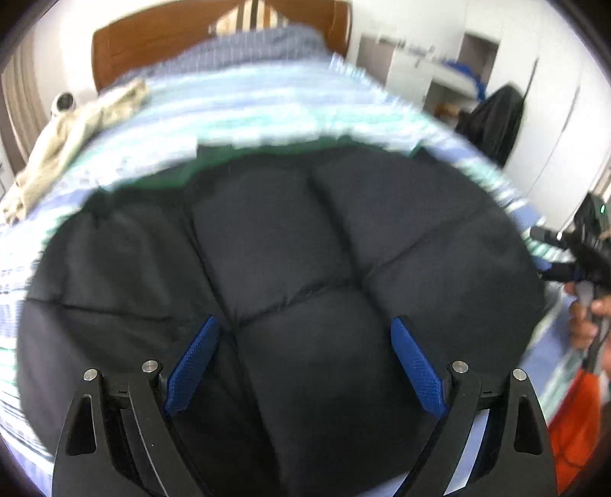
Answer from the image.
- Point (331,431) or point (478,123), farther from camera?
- I'd go with point (478,123).
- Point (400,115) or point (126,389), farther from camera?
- I'd go with point (400,115).
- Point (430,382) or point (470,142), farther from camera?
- I'd go with point (470,142).
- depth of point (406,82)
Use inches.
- About 48.0 in from the camera.
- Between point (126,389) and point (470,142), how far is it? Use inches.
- Roughly 77.2 in.
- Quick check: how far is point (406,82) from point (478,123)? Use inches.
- The distance is about 23.1 in.
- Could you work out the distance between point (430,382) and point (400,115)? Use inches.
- 23.8 in or so.
